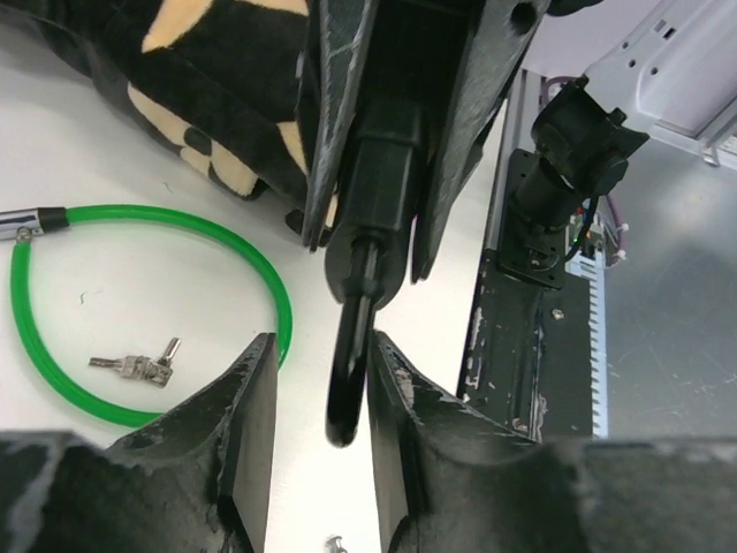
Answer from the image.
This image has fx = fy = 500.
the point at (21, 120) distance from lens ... 0.454 metres
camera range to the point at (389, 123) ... 0.149 metres
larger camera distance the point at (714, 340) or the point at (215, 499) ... the point at (714, 340)
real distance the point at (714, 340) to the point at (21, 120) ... 0.724 metres
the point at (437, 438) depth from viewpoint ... 0.075 metres
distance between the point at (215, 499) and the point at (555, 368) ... 0.428 metres
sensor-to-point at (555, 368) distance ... 0.454 metres
